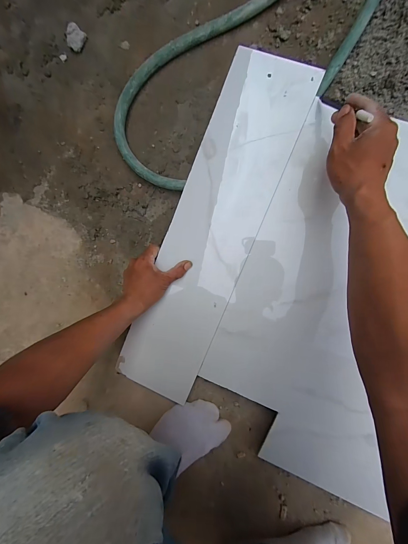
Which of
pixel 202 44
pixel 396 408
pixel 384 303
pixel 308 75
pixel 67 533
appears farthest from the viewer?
pixel 202 44

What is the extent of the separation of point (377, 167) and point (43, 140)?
1.889ft

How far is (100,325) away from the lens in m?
0.348

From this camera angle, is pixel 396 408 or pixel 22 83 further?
pixel 22 83

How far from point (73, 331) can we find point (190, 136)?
38.7 centimetres

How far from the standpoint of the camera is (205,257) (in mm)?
429

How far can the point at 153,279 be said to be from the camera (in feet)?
1.359

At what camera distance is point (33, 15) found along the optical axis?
49.2 cm

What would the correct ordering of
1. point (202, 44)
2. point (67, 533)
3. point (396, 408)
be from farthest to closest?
point (202, 44)
point (396, 408)
point (67, 533)

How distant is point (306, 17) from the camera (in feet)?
1.431

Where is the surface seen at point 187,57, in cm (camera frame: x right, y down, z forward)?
(-3.0, -39.5, 45.9)

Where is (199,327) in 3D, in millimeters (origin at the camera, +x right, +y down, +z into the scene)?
(-8, 100, 446)

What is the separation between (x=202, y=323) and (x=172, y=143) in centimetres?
33.7

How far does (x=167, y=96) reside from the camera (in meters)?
0.462

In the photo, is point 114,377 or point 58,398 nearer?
point 58,398

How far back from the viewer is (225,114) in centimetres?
40.2

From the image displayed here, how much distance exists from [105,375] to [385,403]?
0.459 metres

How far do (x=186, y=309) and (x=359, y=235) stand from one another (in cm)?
28.8

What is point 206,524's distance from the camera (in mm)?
473

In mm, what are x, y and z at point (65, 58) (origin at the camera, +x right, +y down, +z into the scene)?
(-272, -417, 488)

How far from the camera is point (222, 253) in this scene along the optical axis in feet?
1.380

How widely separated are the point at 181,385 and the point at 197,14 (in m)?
0.686

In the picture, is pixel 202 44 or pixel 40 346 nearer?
pixel 40 346
